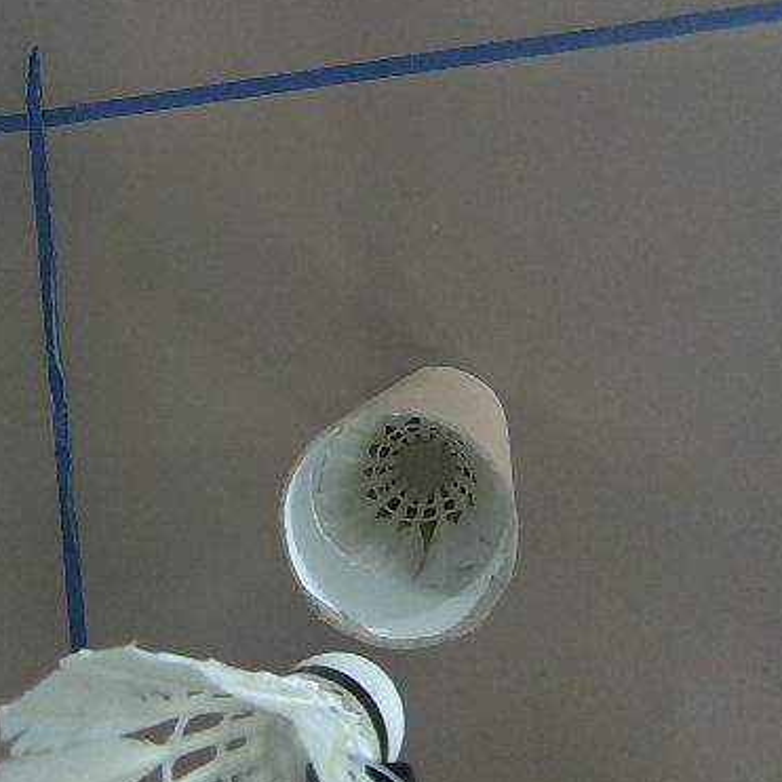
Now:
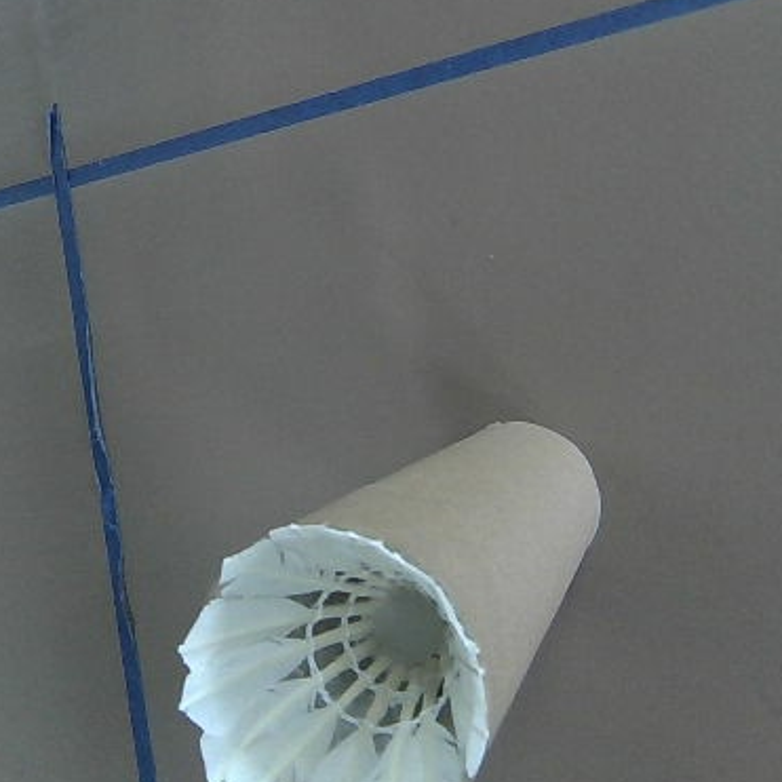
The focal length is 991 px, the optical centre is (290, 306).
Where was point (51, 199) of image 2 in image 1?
[24, 135]
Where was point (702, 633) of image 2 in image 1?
[578, 546]
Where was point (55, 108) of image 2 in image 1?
[35, 51]
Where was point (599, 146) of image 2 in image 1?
[532, 145]
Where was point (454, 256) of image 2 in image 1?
[402, 224]
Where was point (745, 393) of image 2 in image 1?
[628, 355]
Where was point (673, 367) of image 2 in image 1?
[574, 331]
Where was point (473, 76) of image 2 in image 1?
[432, 73]
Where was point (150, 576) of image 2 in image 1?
[96, 489]
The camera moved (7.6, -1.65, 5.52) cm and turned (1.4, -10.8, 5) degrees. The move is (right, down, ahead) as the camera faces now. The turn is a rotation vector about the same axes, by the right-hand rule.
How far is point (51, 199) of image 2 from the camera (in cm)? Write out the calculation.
Same point in image 1: (24, 135)
Lens distortion: small
With the camera's turn undone = (24, 135) rotated by (-1.4, 10.8, -5) degrees = (205, 180)
Parallax in x = 205 − 51 = 154 px
Pixels from centre = 205 − 290 = -85 px
Depth = (focal length × move right − pixels from centre × move ahead) / parallax = (991 × 7.6 − (-85) × 5.52) / 154 = (7531.6 − (-469.2)) / 154 = 8000.8 / 154 = 52.0 cm
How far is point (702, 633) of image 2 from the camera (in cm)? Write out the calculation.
Same point in image 1: (578, 546)
Lens distortion: small
With the camera's turn undone = (578, 546) rotated by (-1.4, 10.8, -5) degrees = (821, 555)
Parallax in x = 821 − 702 = 119 px
Pixels from centre = 821 − 290 = 531 px
Depth = (focal length × move right − pixels from centre × move ahead) / parallax = (991 × 7.6 − 531 × 5.52) / 119 = (7531.6 − 2931.12) / 119 = 4600.48 / 119 = 38.7 cm
